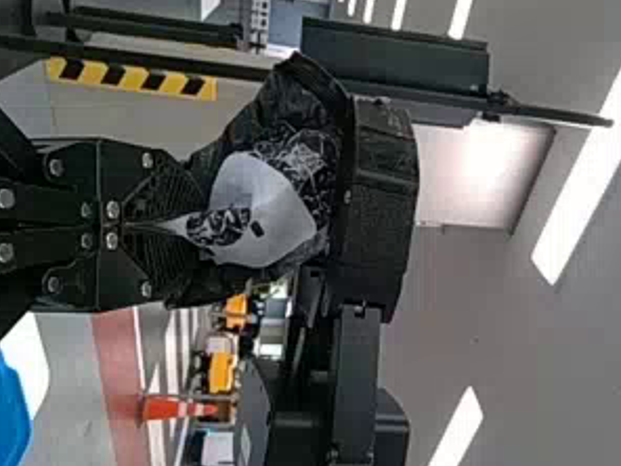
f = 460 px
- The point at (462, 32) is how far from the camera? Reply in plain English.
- The point at (462, 32) is at a depth of 3.87 meters.
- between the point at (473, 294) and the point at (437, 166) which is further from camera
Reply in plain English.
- Comparing the point at (437, 166) and the point at (473, 294), the more distant object is the point at (473, 294).
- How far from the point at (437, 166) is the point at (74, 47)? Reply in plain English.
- As the crow flies, the point at (74, 47) to the point at (437, 166) is 1.84 meters.
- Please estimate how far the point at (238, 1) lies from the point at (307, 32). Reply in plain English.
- The point at (238, 1) and the point at (307, 32) sit about 9.71 meters from each other.
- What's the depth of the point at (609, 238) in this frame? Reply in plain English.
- The point at (609, 238) sits 2.01 meters from the camera.
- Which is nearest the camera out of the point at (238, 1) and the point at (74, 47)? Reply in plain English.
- Between the point at (238, 1) and the point at (74, 47), the one closer to the camera is the point at (74, 47).
